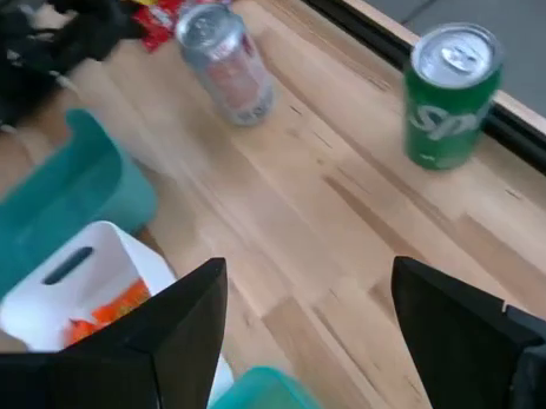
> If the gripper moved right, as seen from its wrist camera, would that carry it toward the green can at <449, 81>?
yes
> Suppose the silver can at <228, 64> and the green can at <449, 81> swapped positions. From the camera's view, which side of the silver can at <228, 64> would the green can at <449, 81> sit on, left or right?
left
